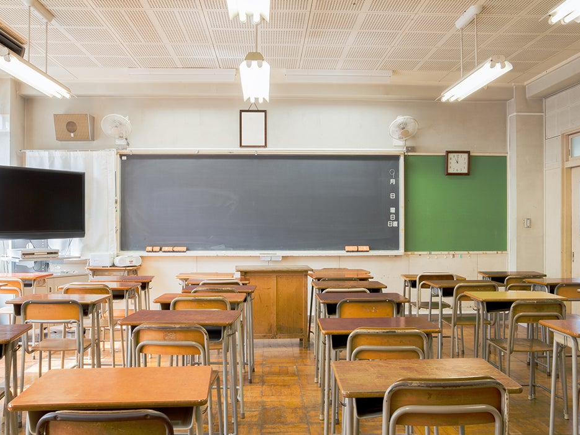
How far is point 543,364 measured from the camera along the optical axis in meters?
4.00

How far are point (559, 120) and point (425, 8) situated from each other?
2959mm

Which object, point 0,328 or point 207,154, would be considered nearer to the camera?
point 0,328

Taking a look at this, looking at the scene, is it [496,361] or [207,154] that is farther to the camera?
[207,154]

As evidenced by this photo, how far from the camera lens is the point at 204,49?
201 inches

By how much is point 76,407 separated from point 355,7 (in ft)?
13.0

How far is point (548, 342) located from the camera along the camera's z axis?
146 inches

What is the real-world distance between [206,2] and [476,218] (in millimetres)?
4628

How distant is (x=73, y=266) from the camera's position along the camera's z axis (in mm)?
6078

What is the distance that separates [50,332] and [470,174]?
20.0ft

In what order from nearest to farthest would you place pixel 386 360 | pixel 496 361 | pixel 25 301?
1. pixel 386 360
2. pixel 25 301
3. pixel 496 361

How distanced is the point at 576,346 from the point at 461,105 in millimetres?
4727

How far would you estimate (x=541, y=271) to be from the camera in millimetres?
6053

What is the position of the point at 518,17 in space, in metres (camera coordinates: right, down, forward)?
(2.26, -1.97, 4.22)

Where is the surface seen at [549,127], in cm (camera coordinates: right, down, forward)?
(363, -126, 597)

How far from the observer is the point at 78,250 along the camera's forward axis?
6.08 m

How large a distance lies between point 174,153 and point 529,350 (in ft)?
16.0

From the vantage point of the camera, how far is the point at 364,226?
618 centimetres

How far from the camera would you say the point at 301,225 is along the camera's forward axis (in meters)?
6.15

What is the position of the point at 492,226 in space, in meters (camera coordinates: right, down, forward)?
(2.96, 0.13, 6.27)

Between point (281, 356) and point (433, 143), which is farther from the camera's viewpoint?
point (433, 143)

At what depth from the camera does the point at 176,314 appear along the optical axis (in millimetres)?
2555

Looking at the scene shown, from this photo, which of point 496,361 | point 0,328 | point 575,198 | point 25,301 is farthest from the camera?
point 575,198
